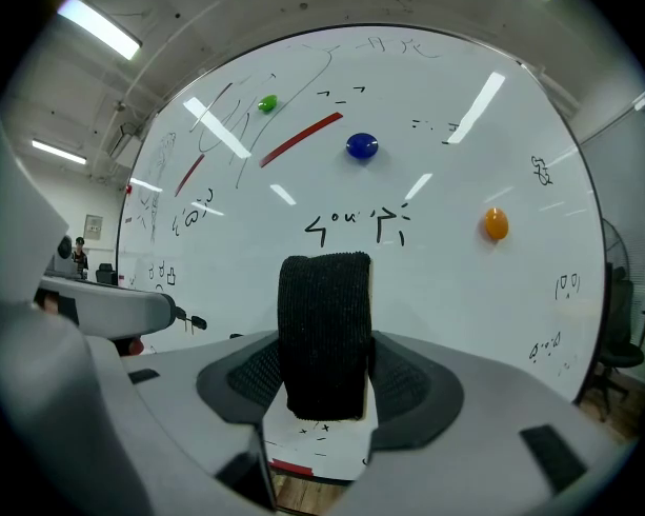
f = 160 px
Prompt: I'd like to know the distance between the eraser located at [324, 334] and point [295, 225]. In metres, please. Round it.
Response: Around 0.10 meters.

Prompt: If you stretched a string from point [218, 323] straight to point [297, 289], how long would it be? In metres, please. Round it.
Response: Around 0.14 meters.

Prompt: How far does point [297, 289] lie from the point of view of this shot? In metres, please. Round it.
Response: Around 0.10 meters.

